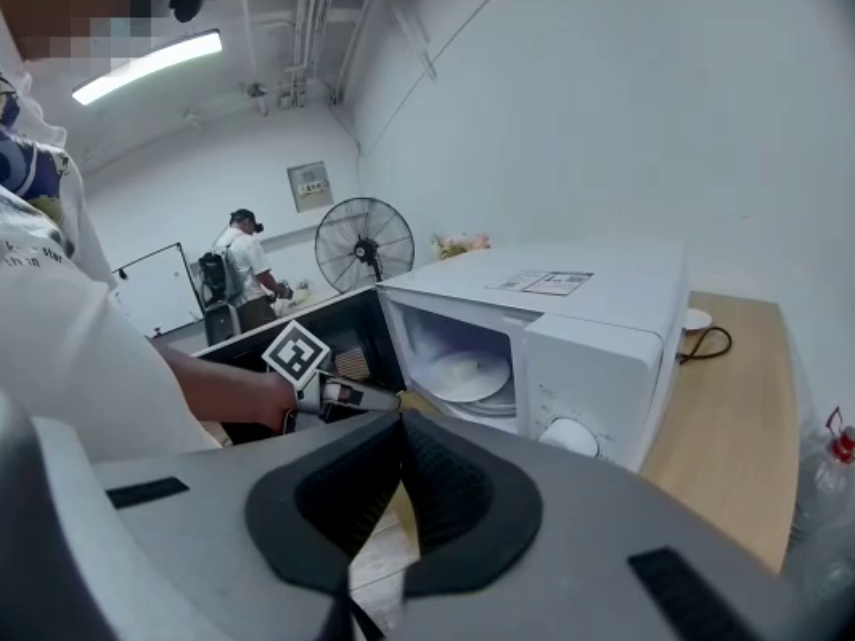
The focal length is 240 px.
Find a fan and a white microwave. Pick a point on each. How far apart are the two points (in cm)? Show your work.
Fan: pixel (364, 240), depth ≈ 178.0 cm
White microwave: pixel (582, 323), depth ≈ 13.1 cm
Difference in the image plane ≈ 55.9 cm
Depth difference = 178.0 - 13.1 = 164.9 cm
Total distance = √(difference in the image plane² + depth difference²) = √(55.9² + 164.9²) = 174.1 cm
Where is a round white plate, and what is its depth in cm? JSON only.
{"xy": [468, 375], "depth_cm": 41.1}
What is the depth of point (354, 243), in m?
1.78
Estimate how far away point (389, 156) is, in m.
2.10
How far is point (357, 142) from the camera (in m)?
2.65
